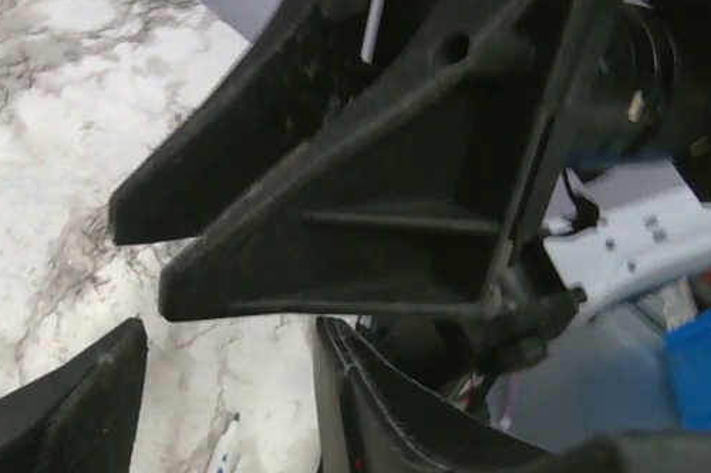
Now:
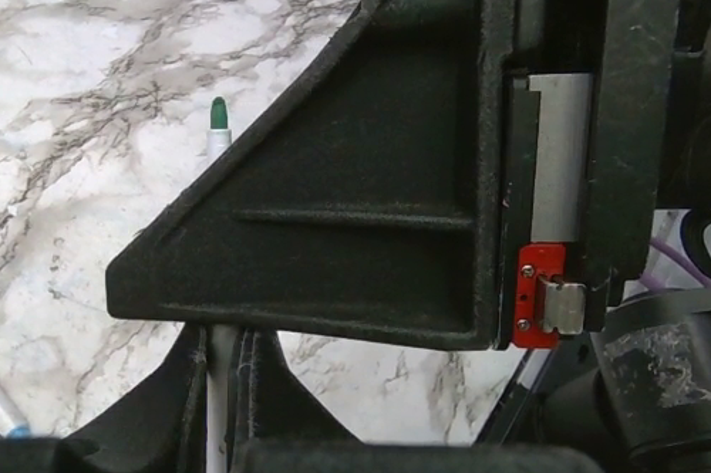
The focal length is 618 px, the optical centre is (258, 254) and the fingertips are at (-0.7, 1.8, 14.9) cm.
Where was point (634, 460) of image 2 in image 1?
[472, 360]
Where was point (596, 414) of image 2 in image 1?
[436, 330]
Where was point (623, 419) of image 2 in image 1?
[469, 333]
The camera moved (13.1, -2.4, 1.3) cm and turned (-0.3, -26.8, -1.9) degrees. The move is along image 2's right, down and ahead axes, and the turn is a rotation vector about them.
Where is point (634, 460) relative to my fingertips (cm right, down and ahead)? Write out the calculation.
In image 1: (472, 360)
Lens distortion: small
Without the rotation = (472, 360) rotated by (0.3, 26.8, 1.9) degrees = (889, 409)
Shift in x = 889 - 634 = 255 px
Pixels from centre = 889 - 258 = 631 px
Depth = (focal length * move right - pixels from centre * move ahead) / shift = (618 * 13.1 - 631 * 1.3) / 255 = (8095.8 - 820.3) / 255 = 7275.5 / 255 = 28.5 cm
Right of the camera: about 17.6 cm
Down from the camera: about 9.6 cm
From the fingertips = (right, down, depth) - fingertips = (17.6, 9.6, 28.5) - (-0.7, 1.8, 14.9) = (18.3, 7.8, 13.6) cm
Is that point where the fingertips would close? no
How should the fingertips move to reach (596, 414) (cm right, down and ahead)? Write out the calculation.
In image 1: (436, 330)
Lens distortion: small
Without the rotation = (436, 330) rotated by (0.3, 26.8, 1.9) degrees = (827, 363)
Shift in x = 827 - 596 = 231 px
Pixels from centre = 827 - 258 = 569 px
Depth = (focal length * move right - pixels from centre * move ahead) / shift = (618 * 13.1 - 569 * 1.3) / 231 = (8095.8 - 739.7) / 231 = 7356.1 / 231 = 31.8 cm
Right of the camera: about 17.5 cm
Down from the camera: about 8.3 cm
From the fingertips = (right, down, depth) - fingertips = (17.5, 8.3, 31.8) - (-0.7, 1.8, 14.9) = (18.2, 6.5, 16.9) cm
Is that point where the fingertips would close? no
